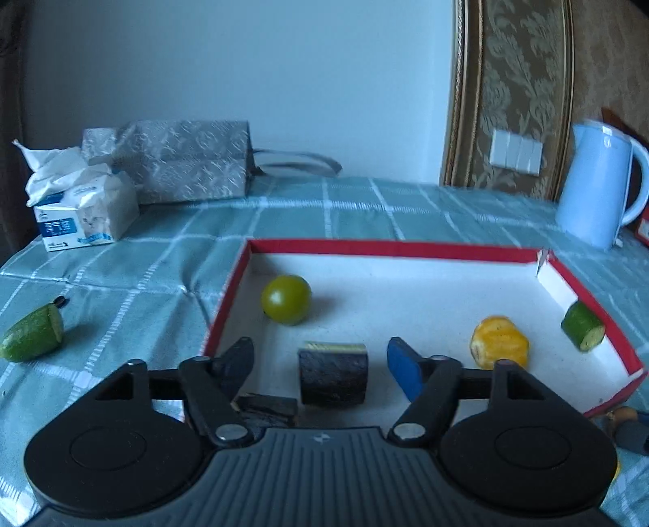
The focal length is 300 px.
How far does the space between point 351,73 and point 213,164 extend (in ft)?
1.323

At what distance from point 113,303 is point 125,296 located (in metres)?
0.013

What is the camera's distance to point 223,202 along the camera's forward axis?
42.0 cm

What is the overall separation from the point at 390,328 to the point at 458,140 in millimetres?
574

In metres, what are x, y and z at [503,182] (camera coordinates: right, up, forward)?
(0.471, 0.227, 0.662)

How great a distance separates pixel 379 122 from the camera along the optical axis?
25.30 inches

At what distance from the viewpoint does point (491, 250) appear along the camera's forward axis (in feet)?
0.896

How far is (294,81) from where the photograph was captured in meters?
0.591

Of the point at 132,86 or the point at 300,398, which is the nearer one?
the point at 300,398

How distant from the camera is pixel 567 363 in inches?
7.01

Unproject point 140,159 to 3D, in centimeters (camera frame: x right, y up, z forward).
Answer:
(-27.7, 16.9, 38.4)

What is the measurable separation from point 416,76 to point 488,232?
441 millimetres

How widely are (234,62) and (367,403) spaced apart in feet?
2.354

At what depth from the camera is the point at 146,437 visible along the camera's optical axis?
5.1 cm

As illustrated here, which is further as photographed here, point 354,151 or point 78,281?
point 354,151

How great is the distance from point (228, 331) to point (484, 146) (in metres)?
0.712

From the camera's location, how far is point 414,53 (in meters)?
0.552

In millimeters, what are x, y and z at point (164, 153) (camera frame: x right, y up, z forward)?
(-239, 177, 392)

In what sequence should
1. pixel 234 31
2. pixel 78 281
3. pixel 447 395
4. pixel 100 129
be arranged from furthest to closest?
pixel 234 31 → pixel 100 129 → pixel 78 281 → pixel 447 395

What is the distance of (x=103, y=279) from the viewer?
250 mm

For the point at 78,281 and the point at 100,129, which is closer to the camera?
the point at 78,281

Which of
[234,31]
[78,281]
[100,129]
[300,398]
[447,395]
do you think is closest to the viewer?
[447,395]

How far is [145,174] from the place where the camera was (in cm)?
39.2
